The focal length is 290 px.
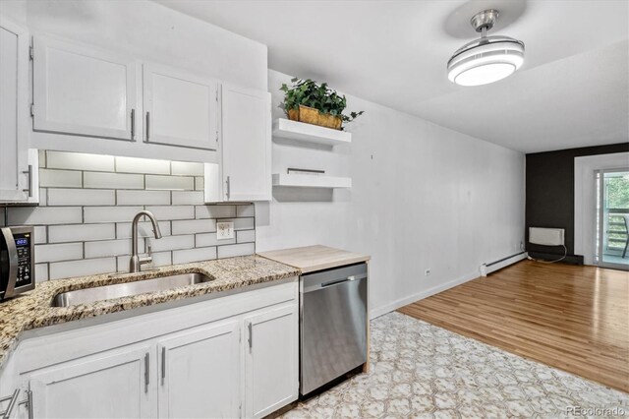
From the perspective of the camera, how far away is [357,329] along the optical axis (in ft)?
6.92

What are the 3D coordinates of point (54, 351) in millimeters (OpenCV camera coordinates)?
(-1016, 555, 1115)

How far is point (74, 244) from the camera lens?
62.6 inches

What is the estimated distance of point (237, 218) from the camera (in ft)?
7.22

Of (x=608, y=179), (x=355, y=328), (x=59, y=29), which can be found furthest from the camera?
(x=608, y=179)

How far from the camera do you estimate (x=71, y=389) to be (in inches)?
45.4

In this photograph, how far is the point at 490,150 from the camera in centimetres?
533

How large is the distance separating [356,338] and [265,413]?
772 mm

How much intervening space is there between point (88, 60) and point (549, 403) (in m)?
3.37

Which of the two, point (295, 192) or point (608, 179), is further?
point (608, 179)

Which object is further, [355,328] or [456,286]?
[456,286]

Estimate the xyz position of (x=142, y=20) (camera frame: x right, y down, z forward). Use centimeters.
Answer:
(-95, -105, 159)

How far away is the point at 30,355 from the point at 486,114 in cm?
451

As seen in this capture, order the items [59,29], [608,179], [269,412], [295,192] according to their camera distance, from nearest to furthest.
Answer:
[59,29] < [269,412] < [295,192] < [608,179]

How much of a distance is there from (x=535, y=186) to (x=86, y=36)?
7.98 metres

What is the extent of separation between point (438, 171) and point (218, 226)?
328 cm

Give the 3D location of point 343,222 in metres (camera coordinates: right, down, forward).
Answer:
(0.30, 0.14, 2.96)

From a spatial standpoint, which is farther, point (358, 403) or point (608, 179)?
point (608, 179)

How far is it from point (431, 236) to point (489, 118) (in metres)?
1.75

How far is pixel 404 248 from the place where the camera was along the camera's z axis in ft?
11.8

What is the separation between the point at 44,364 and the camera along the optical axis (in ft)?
3.60

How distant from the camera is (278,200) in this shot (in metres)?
2.47

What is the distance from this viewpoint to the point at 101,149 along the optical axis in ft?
4.72
